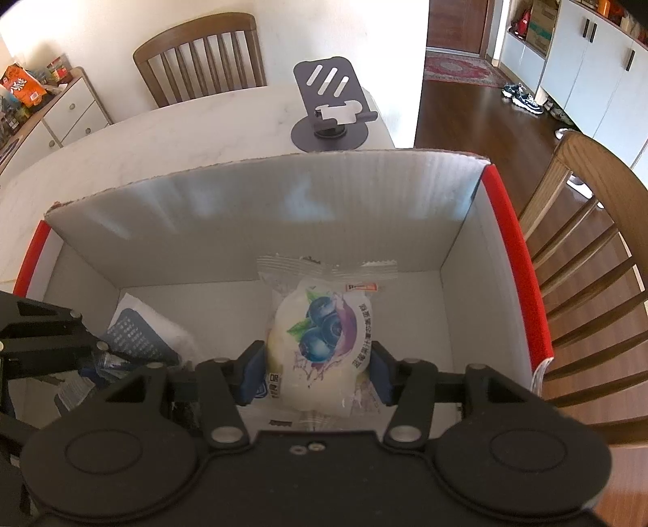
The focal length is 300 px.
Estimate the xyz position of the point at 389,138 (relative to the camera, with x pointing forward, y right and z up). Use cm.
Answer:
(29.1, 7.7, 14.7)

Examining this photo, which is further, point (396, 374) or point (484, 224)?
point (484, 224)

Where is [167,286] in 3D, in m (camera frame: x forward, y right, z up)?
(0.231, -0.125, -0.008)

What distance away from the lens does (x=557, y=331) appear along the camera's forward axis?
77.5 centimetres

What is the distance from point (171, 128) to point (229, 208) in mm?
303

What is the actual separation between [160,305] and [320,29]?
1013mm

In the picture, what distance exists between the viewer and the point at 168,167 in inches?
12.19

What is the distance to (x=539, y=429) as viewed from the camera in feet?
0.157

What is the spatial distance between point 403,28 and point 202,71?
2.382 ft

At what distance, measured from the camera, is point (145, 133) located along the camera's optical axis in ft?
1.179

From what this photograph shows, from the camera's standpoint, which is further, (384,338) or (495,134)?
(495,134)

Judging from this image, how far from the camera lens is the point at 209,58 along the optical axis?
0.806 m

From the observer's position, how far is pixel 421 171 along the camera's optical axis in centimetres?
13.1

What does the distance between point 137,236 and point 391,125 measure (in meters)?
1.229

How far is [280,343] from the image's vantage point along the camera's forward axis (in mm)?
131

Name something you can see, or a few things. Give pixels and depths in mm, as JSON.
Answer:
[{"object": "dark phone stand", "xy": [330, 112], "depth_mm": 244}, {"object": "blueberry bun packet", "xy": [324, 341], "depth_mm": 128}]

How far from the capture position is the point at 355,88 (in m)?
0.245

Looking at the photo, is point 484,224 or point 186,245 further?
point 186,245
